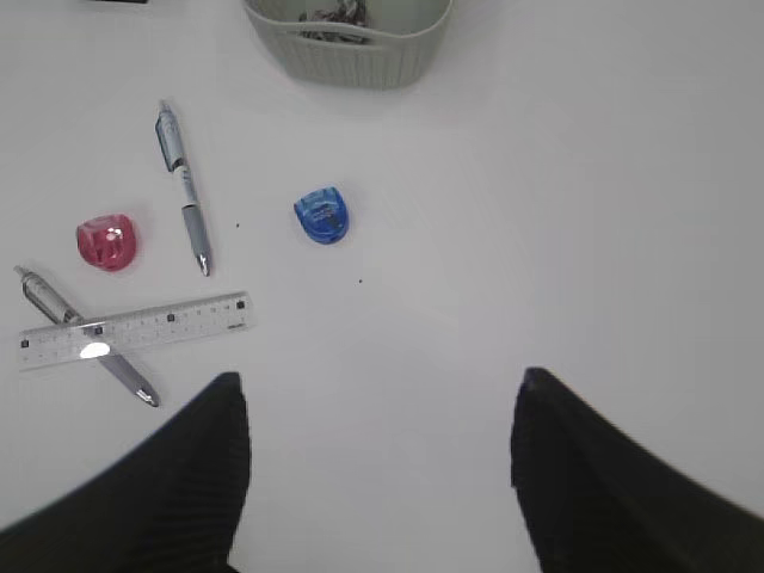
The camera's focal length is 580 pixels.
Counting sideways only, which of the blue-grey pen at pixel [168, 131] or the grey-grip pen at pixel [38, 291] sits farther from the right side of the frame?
the grey-grip pen

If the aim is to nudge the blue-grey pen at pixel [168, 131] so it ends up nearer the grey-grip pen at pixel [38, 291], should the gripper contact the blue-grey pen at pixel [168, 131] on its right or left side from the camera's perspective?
right

